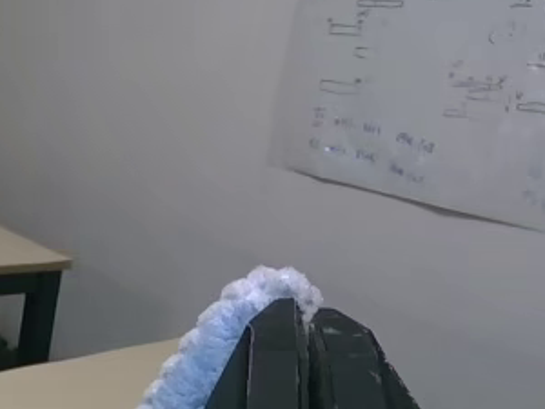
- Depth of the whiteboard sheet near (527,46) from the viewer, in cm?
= 114.6
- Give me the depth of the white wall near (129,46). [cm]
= 166.1
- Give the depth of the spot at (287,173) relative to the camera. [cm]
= 141.0
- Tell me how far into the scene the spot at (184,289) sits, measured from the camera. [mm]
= 1578
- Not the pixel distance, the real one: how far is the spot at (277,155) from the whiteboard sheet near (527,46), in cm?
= 49.5
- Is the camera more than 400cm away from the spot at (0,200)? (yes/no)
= no
